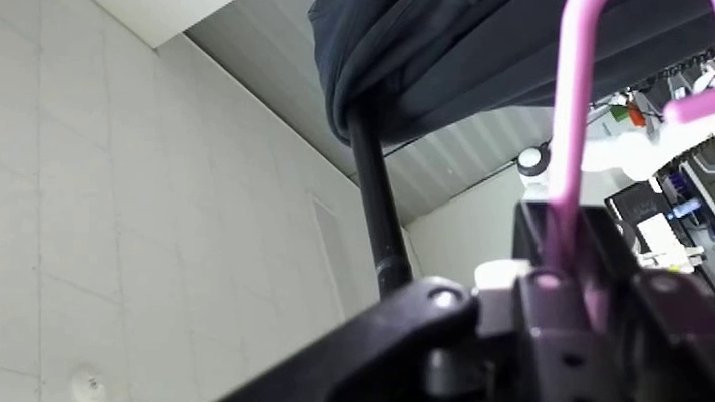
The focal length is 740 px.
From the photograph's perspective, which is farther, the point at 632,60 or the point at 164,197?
the point at 164,197

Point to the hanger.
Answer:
(573, 85)

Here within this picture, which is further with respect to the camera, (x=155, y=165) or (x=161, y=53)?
(x=161, y=53)

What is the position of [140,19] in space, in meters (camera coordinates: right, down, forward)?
(-0.907, -0.769, 3.183)

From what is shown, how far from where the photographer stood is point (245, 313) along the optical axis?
2.885 m

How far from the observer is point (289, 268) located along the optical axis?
3.437 metres

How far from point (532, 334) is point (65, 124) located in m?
2.612

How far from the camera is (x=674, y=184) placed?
4.330 m

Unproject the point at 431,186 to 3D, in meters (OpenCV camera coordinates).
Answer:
(0.511, -0.097, 5.010)

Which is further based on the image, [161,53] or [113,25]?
[161,53]

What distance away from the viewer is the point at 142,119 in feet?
9.675

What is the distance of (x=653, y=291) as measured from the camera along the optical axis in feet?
0.399

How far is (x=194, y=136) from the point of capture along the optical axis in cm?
325.0

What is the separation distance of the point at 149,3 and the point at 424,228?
2584 millimetres

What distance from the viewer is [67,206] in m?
2.321

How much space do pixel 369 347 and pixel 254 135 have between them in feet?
12.367

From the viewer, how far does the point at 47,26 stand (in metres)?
2.712

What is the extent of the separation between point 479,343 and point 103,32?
3161 millimetres

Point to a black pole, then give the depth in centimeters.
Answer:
(378, 206), 50.3 centimeters
